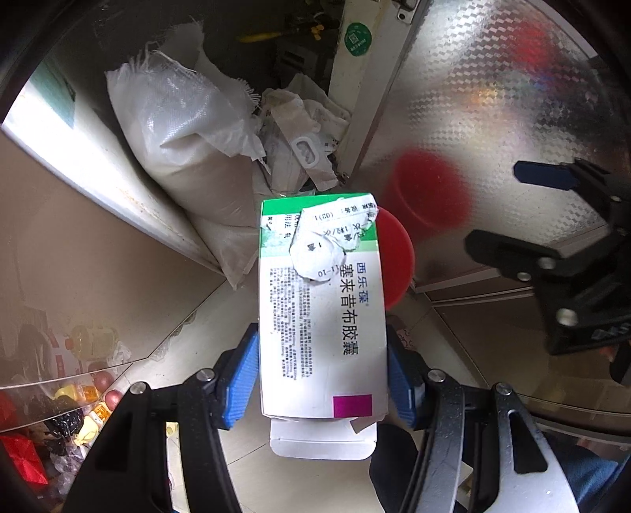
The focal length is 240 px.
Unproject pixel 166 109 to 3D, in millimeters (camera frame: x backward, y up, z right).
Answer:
(-202, 184, -178)

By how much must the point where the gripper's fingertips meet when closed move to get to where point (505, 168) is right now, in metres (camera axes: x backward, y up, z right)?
(-0.078, 0.150, 0.224)

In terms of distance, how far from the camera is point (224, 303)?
0.621 meters

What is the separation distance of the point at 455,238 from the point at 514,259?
0.340m

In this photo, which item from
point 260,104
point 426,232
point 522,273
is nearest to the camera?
point 522,273

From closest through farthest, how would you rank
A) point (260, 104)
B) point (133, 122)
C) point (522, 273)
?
1. point (522, 273)
2. point (133, 122)
3. point (260, 104)

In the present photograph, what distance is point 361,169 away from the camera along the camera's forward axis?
461 millimetres

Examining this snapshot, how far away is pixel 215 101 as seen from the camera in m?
0.228

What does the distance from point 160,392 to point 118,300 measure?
12.63 inches

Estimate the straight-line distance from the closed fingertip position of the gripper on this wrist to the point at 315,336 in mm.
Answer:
35

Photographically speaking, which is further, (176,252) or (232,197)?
(232,197)

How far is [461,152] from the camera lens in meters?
0.250

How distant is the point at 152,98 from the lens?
0.186 meters

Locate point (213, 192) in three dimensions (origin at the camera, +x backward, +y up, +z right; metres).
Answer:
(-0.373, 0.123, -0.177)

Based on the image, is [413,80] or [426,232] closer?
[413,80]

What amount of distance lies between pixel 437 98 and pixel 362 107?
13.1cm

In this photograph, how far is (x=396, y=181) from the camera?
40.9 centimetres

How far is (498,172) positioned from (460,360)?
59.8 centimetres

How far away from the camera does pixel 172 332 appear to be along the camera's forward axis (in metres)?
0.589

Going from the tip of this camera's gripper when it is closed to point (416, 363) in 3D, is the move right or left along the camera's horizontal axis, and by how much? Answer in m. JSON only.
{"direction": "right", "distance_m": 0.037}

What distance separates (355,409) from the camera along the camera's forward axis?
0.087m

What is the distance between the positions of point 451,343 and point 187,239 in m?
0.719

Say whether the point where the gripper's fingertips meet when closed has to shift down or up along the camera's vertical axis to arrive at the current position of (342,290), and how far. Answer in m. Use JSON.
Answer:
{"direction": "up", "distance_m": 0.024}

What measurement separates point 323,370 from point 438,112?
308 mm

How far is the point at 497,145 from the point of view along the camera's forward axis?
0.646 feet

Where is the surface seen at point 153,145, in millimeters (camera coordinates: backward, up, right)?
(-218, 145, -199)

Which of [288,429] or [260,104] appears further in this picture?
[260,104]
